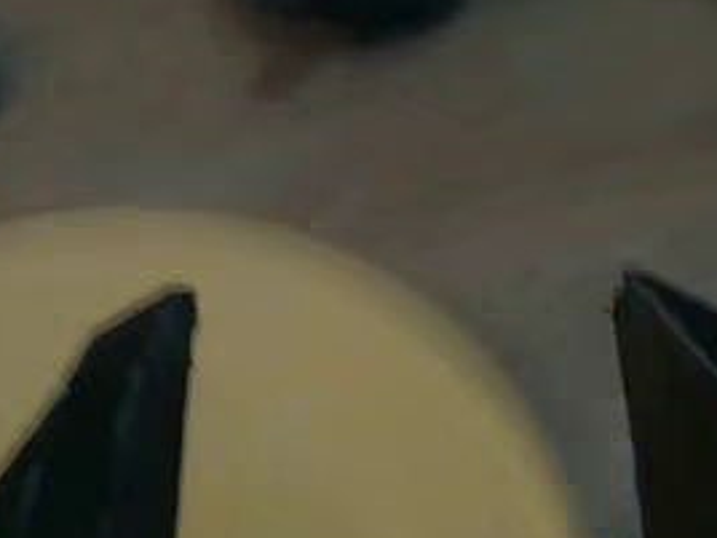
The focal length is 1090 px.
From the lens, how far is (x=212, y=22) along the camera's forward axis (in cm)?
36.3

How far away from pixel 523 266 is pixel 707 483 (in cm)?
17.5

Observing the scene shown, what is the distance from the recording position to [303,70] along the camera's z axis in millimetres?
335

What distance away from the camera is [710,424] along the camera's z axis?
8.8 centimetres

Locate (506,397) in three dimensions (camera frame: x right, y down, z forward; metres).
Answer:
(0.031, 0.027, 0.232)

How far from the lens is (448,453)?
0.207m

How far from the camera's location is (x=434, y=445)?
20.8 centimetres

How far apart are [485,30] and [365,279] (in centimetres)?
11.8

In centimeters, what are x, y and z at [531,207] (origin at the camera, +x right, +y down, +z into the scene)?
(4.4, -1.6, 27.6)

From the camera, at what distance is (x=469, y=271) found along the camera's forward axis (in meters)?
0.262

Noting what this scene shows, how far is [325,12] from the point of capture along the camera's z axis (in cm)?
32.2

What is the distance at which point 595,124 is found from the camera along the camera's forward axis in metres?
0.299

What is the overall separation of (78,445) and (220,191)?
21.9 centimetres

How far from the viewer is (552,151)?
293 mm

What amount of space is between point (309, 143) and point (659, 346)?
0.217 metres

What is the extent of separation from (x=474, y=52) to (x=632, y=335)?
0.238 meters

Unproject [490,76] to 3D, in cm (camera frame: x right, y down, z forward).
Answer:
(4.0, -5.8, 32.2)

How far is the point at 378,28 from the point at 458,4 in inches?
1.39
